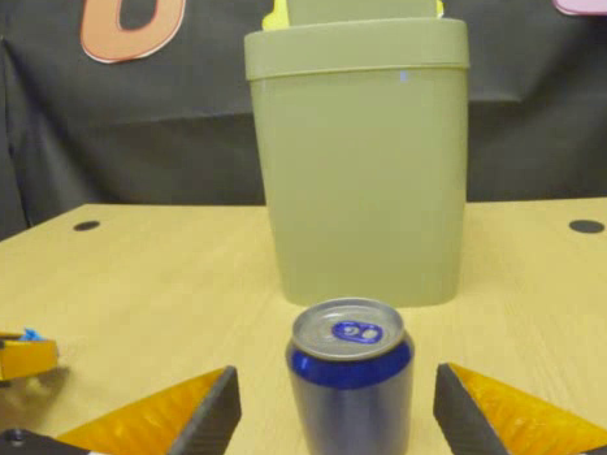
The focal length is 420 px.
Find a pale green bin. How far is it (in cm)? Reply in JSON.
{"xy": [358, 79], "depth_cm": 33.5}
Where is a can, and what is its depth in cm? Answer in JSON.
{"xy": [352, 346], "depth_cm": 16.3}
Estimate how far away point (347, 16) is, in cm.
49.6
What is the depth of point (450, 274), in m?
0.399
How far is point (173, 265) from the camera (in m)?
0.520
